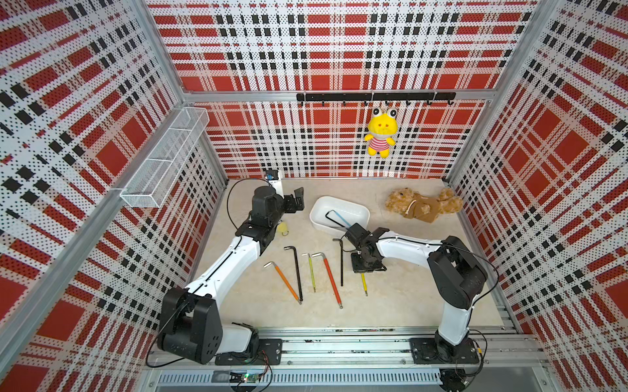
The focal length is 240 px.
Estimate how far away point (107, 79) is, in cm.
62.0
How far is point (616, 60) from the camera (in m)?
0.556
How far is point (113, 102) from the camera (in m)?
0.639
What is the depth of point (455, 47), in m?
0.807
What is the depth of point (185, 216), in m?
0.959
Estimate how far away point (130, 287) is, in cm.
68.7
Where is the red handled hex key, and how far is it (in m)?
(330, 275), 0.912 m
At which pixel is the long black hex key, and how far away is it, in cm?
(300, 290), 87.5 cm
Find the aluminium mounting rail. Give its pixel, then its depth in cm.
(311, 358), 74.2 cm
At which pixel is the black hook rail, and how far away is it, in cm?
(427, 96), 91.7 cm
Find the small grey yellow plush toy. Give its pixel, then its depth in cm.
(282, 228), 102.6 cm
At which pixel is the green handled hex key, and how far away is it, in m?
(303, 254), 0.970 m
